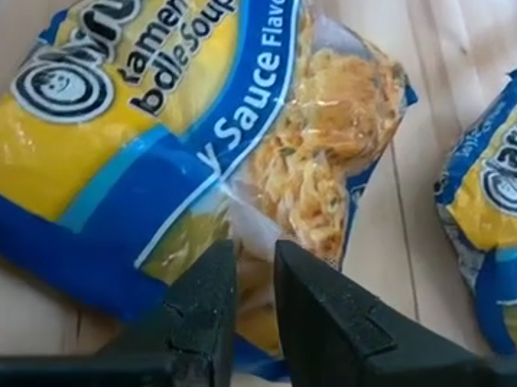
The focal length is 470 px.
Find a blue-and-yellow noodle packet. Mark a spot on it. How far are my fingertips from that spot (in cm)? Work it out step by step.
Where the fingertips would meet: pixel (256, 259), depth: about 11.0 cm
Blue-and-yellow noodle packet: pixel (188, 127), depth: about 12.5 cm
Forward = object depth - fingertip depth = 12.5 - 11.0 = 1.5 cm
Right of the fingertips: about -1.7 cm
Down from the fingertips: about -3.2 cm
Distance = sqrt(forward^2 + right^2 + down^2) = sqrt(1.5^2 + (-1.7)^2 + (-3.2)^2) = 3.9 cm
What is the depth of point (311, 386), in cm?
7.9
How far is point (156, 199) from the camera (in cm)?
10.6
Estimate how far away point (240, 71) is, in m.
0.136
